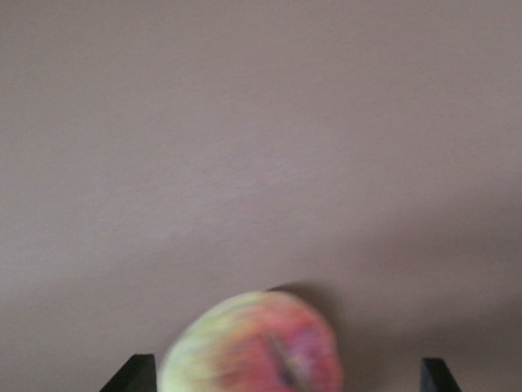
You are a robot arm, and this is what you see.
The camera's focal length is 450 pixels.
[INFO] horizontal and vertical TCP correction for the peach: Left by 1.7 centimeters, down by 1.1 centimeters
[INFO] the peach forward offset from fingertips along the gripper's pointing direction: 1.0 centimeters
